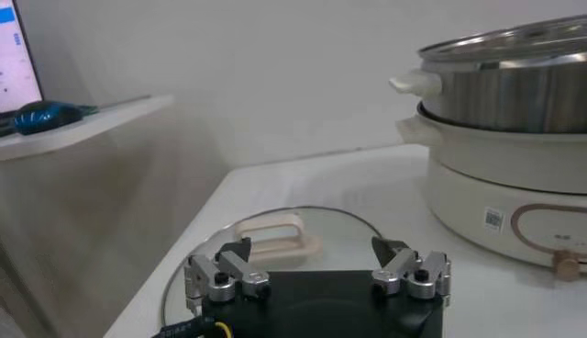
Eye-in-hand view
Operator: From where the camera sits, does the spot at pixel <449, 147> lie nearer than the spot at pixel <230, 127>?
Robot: Yes.
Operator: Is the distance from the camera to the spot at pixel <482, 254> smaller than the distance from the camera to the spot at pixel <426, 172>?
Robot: Yes.
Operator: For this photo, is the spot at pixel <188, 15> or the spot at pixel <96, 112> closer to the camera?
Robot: The spot at pixel <96, 112>.
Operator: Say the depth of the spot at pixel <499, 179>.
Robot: 29.4 cm.
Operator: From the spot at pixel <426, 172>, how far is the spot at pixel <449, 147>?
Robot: 23.0 cm.
